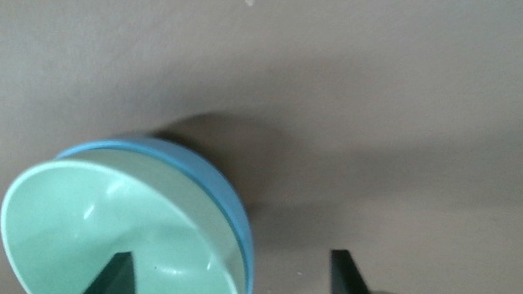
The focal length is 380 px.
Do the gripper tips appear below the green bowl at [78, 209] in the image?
Yes.
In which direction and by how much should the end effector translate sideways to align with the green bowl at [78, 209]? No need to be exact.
Left by 0.10 meters.
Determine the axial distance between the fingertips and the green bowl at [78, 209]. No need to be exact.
About 0.07 meters.
